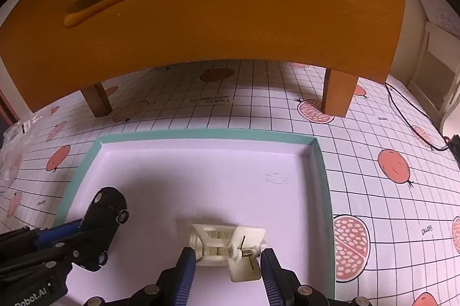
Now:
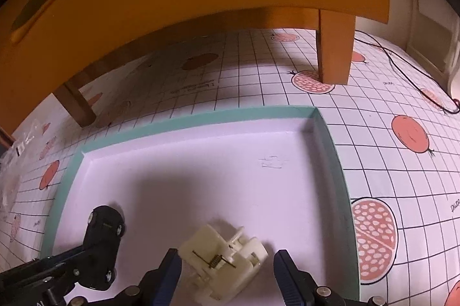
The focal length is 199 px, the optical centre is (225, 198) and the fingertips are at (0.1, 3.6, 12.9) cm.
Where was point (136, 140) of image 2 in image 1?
[154, 141]
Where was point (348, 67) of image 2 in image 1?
[349, 101]
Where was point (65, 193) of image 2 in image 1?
[80, 178]
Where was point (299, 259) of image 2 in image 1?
[285, 258]
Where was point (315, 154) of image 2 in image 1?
[310, 175]
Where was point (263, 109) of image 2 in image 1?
[270, 133]
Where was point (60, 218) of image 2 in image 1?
[72, 200]
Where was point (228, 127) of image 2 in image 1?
[239, 143]
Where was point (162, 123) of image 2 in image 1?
[179, 130]
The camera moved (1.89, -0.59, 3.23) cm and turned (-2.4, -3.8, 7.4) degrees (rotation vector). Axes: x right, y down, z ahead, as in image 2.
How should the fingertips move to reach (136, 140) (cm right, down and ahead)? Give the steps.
Same point in image 1: (154, 141)
Lens distortion: too large to triangulate
Estimated depth: about 20.1 cm
Right of the camera: about -10.0 cm
Down from the camera: about -6.6 cm
Offset = (right, down, depth) - fingertips = (-10.0, -6.6, 20.1) - (0.1, 3.6, 12.9) = (-10.1, -10.2, 7.2) cm
Between the fingers? no
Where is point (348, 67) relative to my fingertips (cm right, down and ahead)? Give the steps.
Same point in image 1: (349, 101)
Lens distortion: too large to triangulate
Estimated depth: about 17.4 cm
Right of the camera: about 15.7 cm
Down from the camera: about -16.8 cm
Offset = (right, down, depth) - fingertips = (15.7, -16.8, 17.4) - (0.1, 3.6, 12.9) = (15.6, -20.4, 4.5) cm
Between the fingers? no
